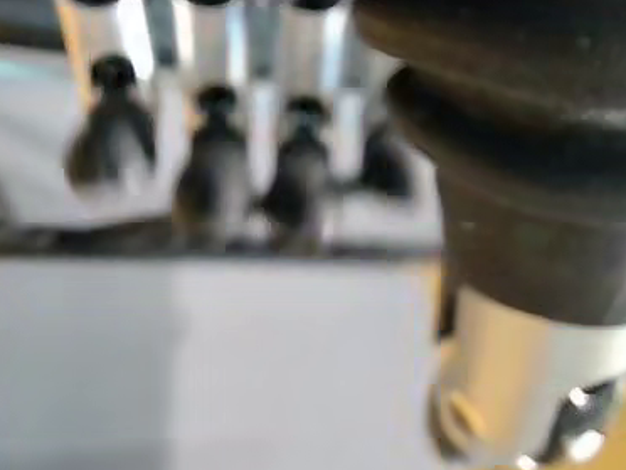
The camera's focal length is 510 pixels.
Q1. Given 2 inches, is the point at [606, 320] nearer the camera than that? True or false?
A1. false

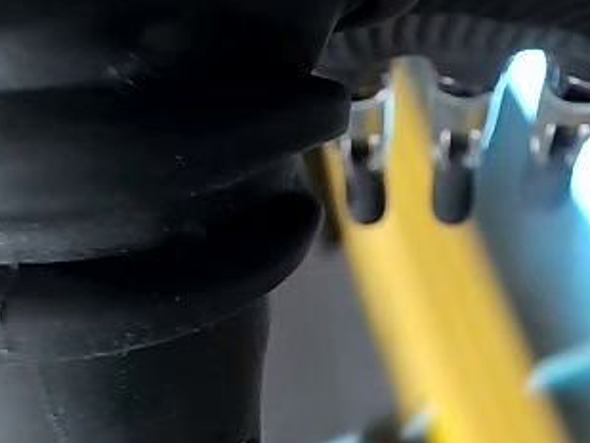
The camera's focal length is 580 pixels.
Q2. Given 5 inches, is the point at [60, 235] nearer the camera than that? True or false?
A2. true

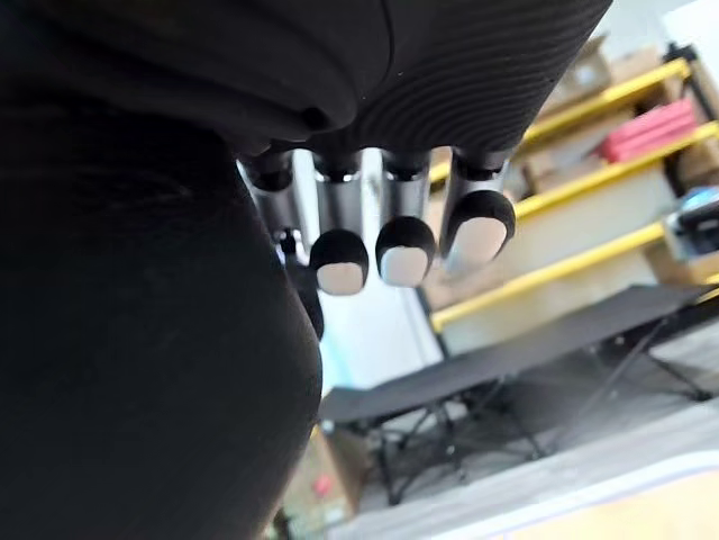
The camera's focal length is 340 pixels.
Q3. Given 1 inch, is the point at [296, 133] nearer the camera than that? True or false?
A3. false

